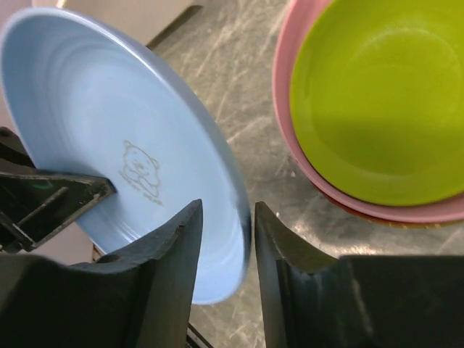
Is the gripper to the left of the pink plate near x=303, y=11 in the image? Yes.
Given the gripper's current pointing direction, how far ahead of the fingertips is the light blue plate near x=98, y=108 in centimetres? 6.9 cm.
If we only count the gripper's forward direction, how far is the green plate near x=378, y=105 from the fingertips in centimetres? 8.2 cm.
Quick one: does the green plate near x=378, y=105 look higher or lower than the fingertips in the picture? Higher.
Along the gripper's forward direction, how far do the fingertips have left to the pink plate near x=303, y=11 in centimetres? 16.2 cm.
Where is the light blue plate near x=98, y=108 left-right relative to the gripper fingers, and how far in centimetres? 8.6 cm to the left.
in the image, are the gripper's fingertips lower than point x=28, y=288 No.
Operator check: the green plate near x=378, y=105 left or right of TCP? Right.
